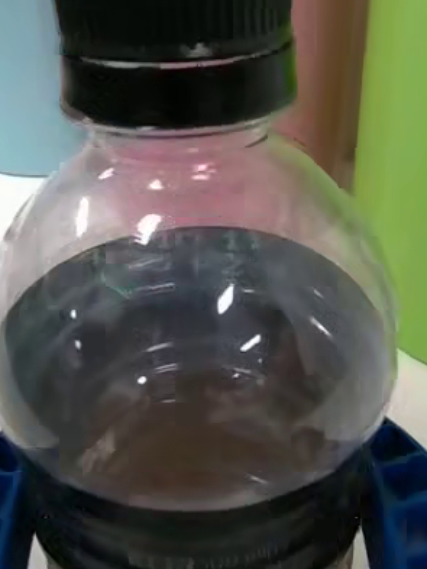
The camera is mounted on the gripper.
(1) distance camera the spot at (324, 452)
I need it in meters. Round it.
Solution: Roughly 0.09 m.
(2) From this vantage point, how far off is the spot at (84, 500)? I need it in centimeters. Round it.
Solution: Roughly 9 cm.
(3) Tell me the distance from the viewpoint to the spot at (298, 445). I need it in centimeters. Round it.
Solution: Roughly 9 cm.
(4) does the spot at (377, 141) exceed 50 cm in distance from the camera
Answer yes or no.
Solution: No.
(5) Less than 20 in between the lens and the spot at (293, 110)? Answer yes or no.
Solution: Yes.
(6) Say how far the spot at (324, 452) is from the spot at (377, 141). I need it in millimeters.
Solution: Roughly 175 mm.
